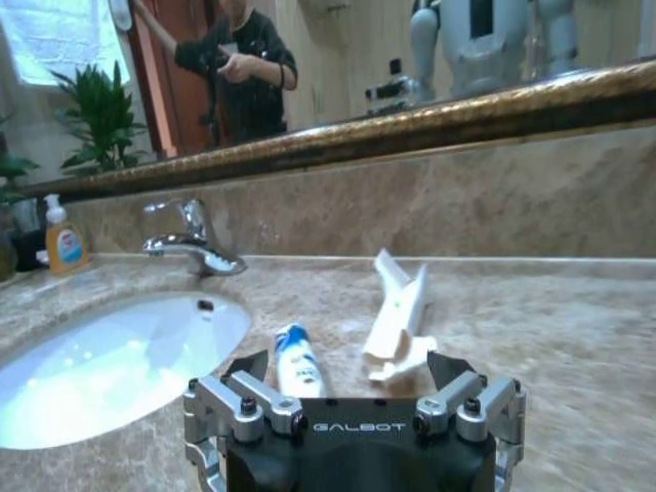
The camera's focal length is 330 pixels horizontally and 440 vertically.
[request] which is deeper the spot at column 111, row 194 or the spot at column 524, row 45
[reply] the spot at column 524, row 45
[request] The spot at column 111, row 194 is how far from the spot at column 166, row 415, in cm?
[reply] approx. 70.6 centimeters
[request] Quick one: depth of the spot at column 361, row 65, in cm?
[reply] approx. 278.9 centimeters
[request] What's the depth to the spot at column 264, row 36, in cm?
[reply] approx. 151.3 centimeters
